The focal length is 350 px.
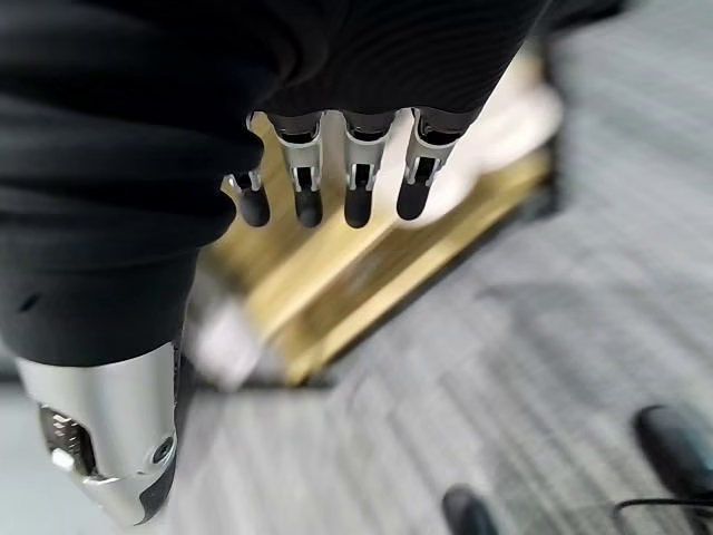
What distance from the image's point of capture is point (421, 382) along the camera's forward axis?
711mm

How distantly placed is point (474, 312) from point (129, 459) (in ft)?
2.36

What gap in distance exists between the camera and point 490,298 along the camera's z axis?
0.71 metres

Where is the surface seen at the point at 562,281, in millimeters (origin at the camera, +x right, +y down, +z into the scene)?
(418, -6, 664)

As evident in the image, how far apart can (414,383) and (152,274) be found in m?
0.71

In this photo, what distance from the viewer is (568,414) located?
0.58 m

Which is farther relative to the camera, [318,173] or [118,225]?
[318,173]

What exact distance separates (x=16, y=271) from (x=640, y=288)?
2.585ft

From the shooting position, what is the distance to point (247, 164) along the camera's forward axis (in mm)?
64

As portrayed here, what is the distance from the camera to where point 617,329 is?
0.60m

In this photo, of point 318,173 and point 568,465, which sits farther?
point 568,465

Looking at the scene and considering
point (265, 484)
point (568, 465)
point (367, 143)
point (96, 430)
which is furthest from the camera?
point (265, 484)

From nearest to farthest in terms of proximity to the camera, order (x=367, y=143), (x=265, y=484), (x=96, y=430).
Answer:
(x=96, y=430), (x=367, y=143), (x=265, y=484)

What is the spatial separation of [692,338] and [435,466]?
46.1 cm

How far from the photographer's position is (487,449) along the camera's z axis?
610 mm

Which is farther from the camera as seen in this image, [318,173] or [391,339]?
[391,339]

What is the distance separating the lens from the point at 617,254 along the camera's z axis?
639mm

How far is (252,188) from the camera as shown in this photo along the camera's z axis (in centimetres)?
15.8

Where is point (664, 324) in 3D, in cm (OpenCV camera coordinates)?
(52.7, 6.5, 57.0)

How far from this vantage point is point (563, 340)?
0.63 meters

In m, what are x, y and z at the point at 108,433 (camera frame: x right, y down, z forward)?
(-0.044, 0.028, 0.068)

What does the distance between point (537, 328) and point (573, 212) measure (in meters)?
0.25
